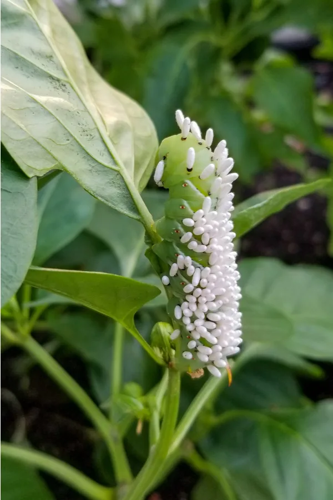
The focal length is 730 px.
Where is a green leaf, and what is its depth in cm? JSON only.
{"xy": [99, 294], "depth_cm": 17.9}
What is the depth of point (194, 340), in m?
0.180
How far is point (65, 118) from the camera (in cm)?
18.1
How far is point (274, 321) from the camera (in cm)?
24.6
